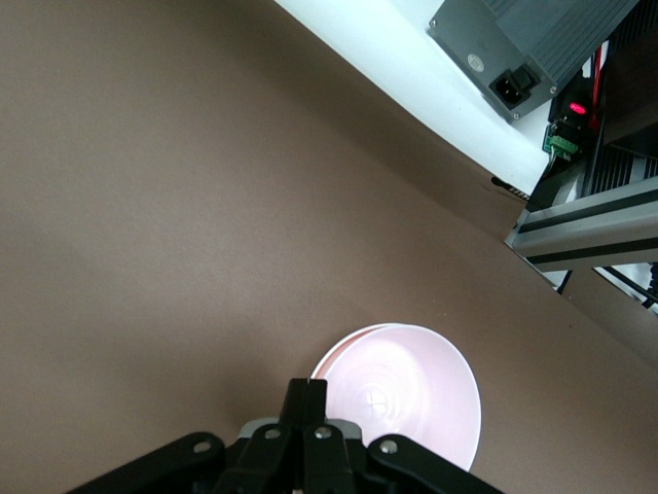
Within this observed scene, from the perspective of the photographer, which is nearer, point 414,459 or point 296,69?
point 414,459

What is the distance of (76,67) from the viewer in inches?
10.64

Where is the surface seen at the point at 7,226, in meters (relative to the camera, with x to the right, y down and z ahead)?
(-0.204, -0.015, 0.248)

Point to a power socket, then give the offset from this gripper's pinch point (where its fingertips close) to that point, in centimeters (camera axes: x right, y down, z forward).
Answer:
(508, 90), offset (16.2, -20.1, 17.7)

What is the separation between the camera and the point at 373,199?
12.28 inches

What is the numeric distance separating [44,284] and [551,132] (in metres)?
0.43

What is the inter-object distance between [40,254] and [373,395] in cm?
23.7

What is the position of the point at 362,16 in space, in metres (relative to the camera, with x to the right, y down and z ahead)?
(0.026, -0.201, 0.339)

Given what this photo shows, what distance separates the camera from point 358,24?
0.34 m

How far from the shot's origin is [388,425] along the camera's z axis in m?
0.27

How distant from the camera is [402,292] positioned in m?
0.31

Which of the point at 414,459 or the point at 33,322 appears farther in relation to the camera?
the point at 33,322

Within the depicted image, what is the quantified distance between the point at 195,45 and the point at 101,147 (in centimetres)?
10.2

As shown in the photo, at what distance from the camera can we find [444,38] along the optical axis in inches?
13.64

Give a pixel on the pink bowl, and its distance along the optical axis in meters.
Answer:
(407,395), 0.279 meters

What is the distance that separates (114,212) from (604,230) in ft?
1.05

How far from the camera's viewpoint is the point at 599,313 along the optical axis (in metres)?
0.35

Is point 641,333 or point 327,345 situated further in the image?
point 641,333

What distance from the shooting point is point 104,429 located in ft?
0.81

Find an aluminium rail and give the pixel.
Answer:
(596, 221)
